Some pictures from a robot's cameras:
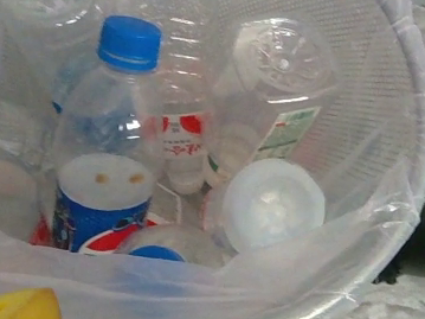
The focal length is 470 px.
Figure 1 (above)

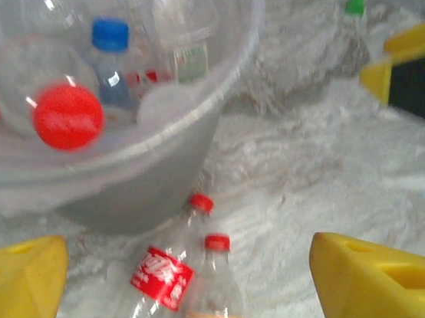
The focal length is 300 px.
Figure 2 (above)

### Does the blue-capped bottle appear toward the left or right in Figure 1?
Left

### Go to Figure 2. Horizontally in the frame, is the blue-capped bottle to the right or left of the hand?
Left

